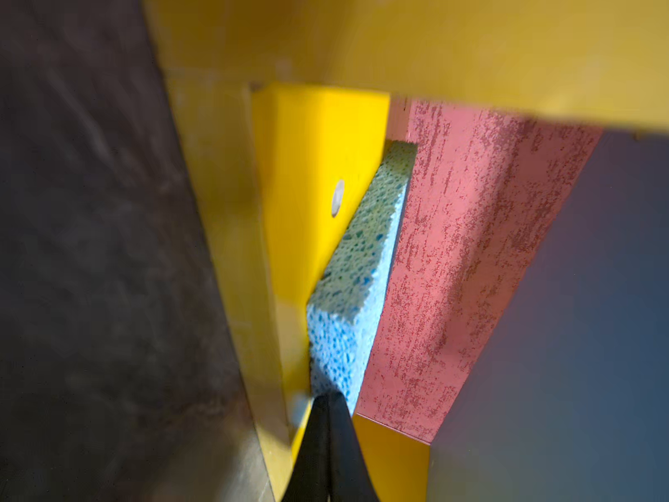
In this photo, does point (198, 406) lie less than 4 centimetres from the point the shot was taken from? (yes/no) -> no
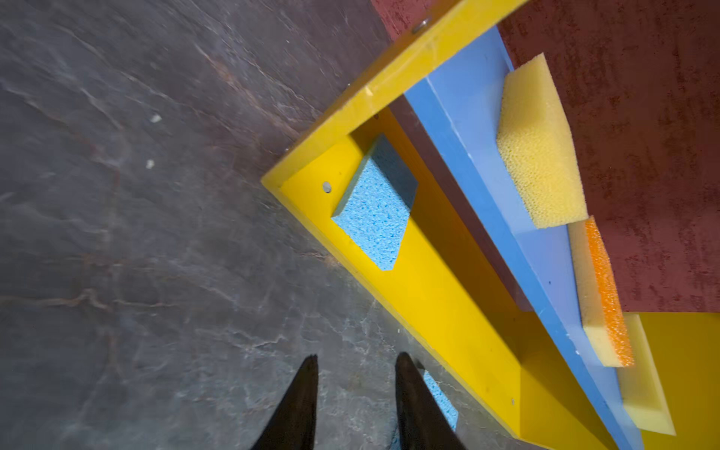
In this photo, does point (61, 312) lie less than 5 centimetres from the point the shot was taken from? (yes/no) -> no
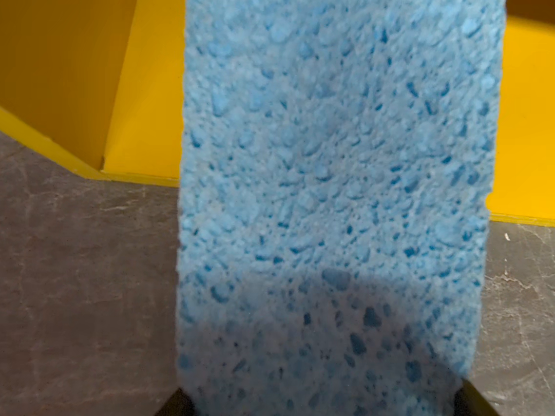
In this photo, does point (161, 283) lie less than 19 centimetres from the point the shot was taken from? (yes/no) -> yes
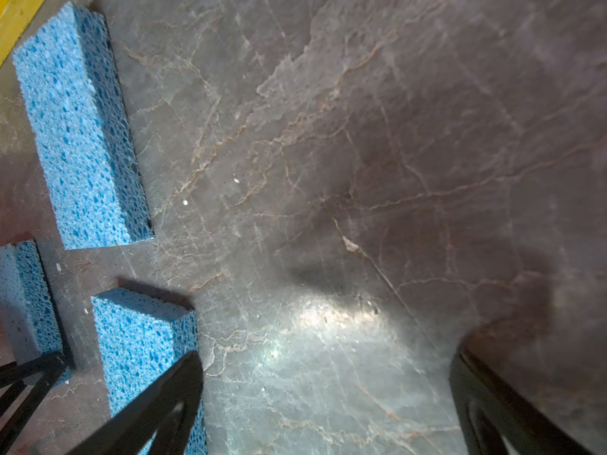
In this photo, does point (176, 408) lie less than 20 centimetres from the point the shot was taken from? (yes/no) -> yes
